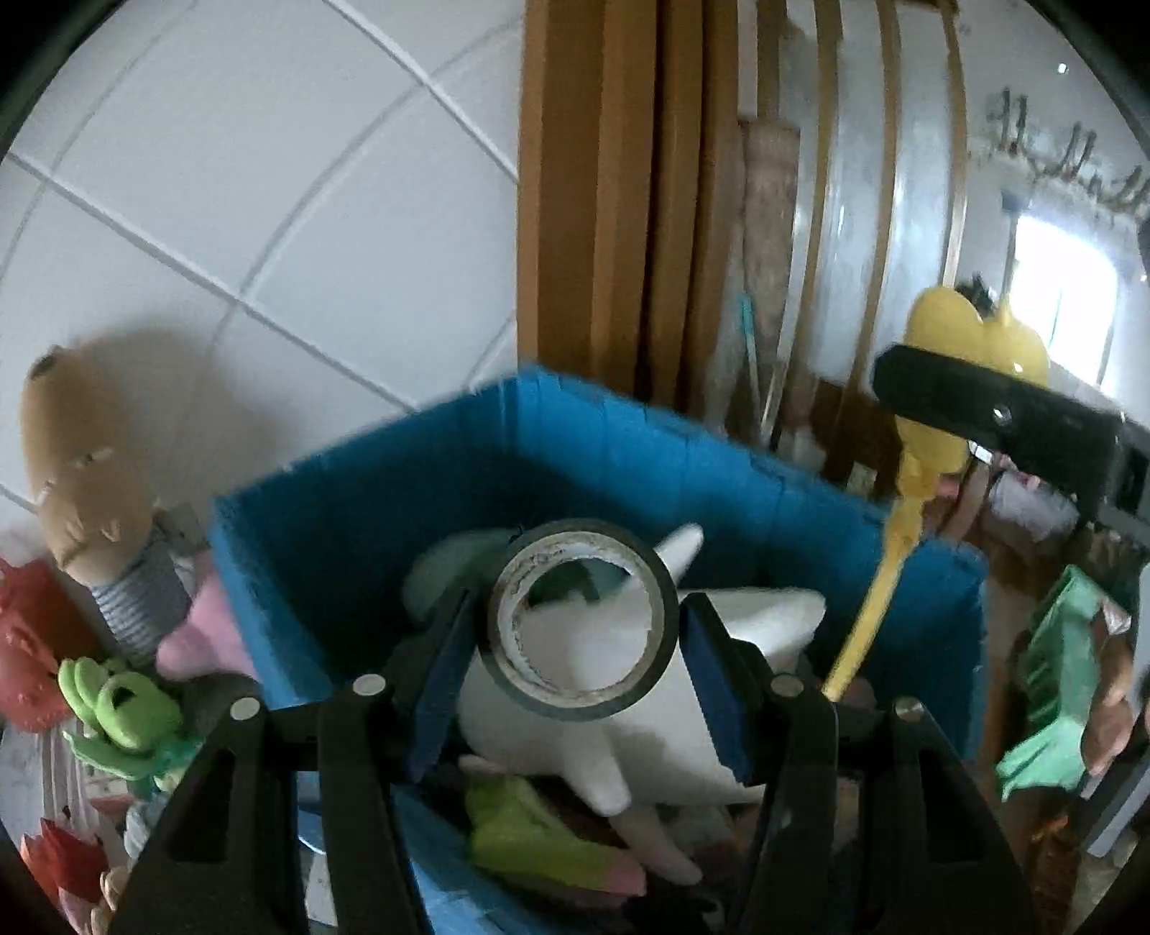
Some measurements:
[request] What's the grasp width for the black tape roll? [mm] Answer in JSON.
[reply] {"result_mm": 52}
